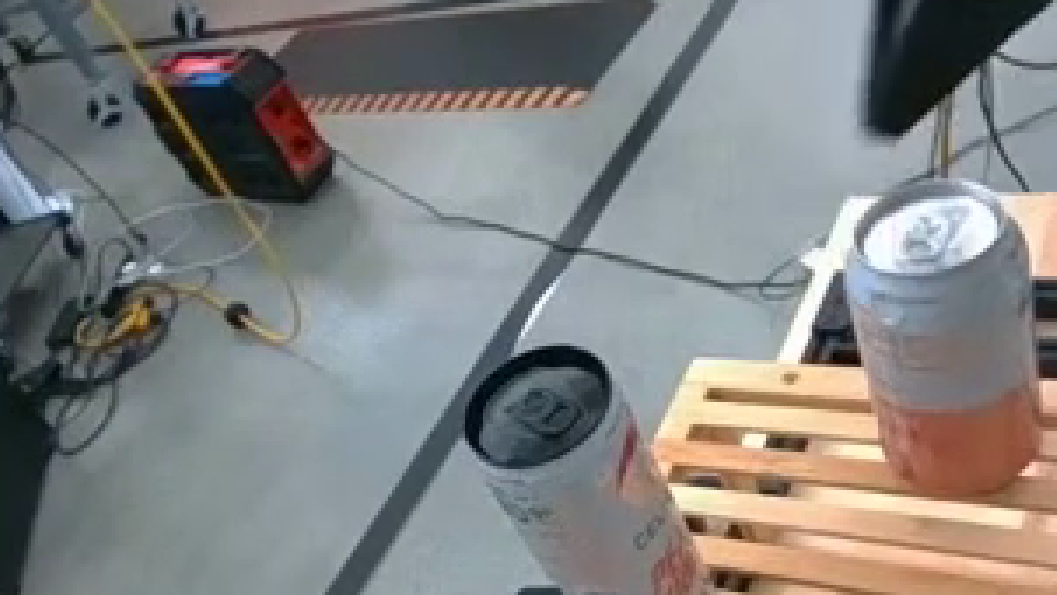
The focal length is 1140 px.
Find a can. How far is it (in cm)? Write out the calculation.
Location: (554, 442)
Edges: (532, 550), (664, 484)
Size in the image = sqrt((664 - 532)^2 + (550 - 484)^2) = 148 px
Real size ≈ 5.2 cm
Distance = focal length * real size / size in the image = 1140 * 5.2 / 148 = 40.1 cm
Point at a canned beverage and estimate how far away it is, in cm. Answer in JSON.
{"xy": [936, 267], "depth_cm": 40.2}
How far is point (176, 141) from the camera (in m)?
3.246
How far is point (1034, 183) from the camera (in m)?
2.089
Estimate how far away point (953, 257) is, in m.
0.403
